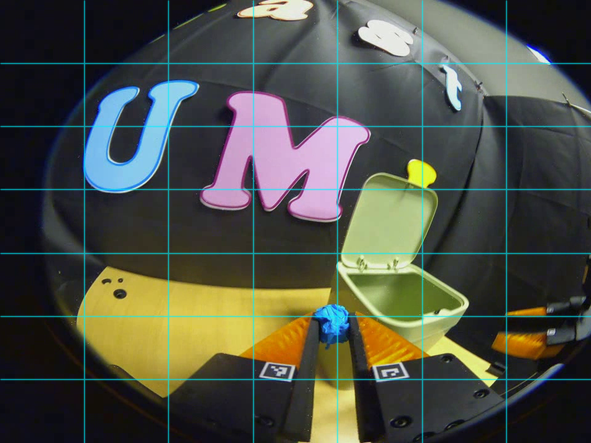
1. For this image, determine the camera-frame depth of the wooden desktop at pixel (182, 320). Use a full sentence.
The image puts the wooden desktop at pixel (182, 320) at a depth of 15.6 inches.
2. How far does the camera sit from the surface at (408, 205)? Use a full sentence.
The distance between the lens and the surface at (408, 205) is 13.2 inches.
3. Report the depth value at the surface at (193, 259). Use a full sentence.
The camera's distance to the surface at (193, 259) comes out to 18.5 inches.
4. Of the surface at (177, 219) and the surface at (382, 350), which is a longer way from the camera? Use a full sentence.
Of the surface at (177, 219) and the surface at (382, 350), the one sitting further away is the surface at (177, 219).
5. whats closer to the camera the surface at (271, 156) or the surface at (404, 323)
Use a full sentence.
In this photo, of the surface at (271, 156) and the surface at (404, 323), the one closer to the camera is the surface at (404, 323).
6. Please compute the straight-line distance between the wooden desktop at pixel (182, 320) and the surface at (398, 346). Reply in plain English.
Straight-line distance, the wooden desktop at pixel (182, 320) to the surface at (398, 346): 20.8 inches.
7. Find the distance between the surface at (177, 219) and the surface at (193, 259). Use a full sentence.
The distance of the surface at (177, 219) from the surface at (193, 259) is about 5.3 inches.
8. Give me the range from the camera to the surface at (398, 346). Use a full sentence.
Along the camera's viewing axis, the surface at (398, 346) is 2.8 inches out.
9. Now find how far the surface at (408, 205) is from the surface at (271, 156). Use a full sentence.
The segment joining the surface at (271, 156) and the surface at (408, 205) has a length of 11.8 inches.
